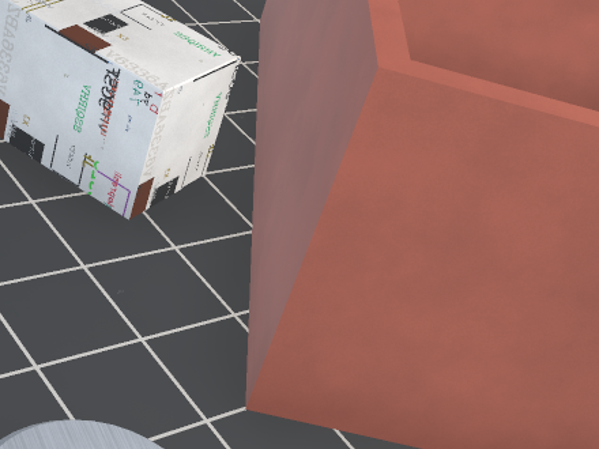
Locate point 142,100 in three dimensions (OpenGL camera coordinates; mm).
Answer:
(-75, 59, -539)

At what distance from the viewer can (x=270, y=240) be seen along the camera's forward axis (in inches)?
21.00

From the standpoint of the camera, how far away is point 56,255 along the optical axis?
0.533m

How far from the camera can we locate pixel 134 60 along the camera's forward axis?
1.797ft

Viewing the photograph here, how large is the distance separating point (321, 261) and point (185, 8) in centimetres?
39.9

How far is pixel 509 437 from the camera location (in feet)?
1.636

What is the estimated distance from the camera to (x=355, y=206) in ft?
1.408

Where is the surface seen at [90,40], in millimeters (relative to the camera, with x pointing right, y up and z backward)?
(-102, 90, -551)

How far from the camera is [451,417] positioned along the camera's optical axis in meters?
0.491

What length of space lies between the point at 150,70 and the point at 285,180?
0.085 metres

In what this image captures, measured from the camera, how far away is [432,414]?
0.490 meters

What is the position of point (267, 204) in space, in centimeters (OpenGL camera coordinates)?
(-1.6, 1.0, -56.8)

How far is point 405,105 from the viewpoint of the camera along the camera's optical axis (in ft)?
1.330

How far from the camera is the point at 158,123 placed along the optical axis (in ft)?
1.783
